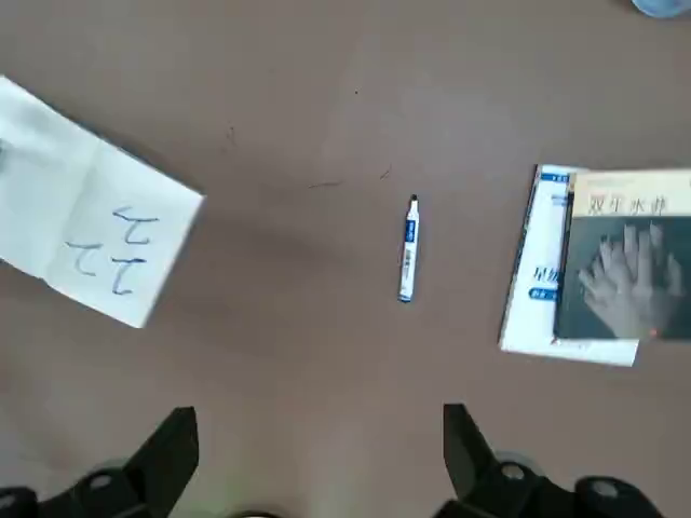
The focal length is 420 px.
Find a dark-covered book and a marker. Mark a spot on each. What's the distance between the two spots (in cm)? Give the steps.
Dark-covered book: pixel (633, 271), depth ≈ 49.3 cm
Marker: pixel (408, 262), depth ≈ 52.3 cm
Gap in the image plane ≈ 26.4 cm
Depth gap = 52.3 - 49.3 = 3.0 cm
Total distance = sqrt(gap in the image plane^2 + depth gap^2) = sqrt(26.4^2 + 3.0^2) = 26.6 cm
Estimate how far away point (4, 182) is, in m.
0.53
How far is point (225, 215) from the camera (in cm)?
53.1
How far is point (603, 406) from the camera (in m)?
0.57
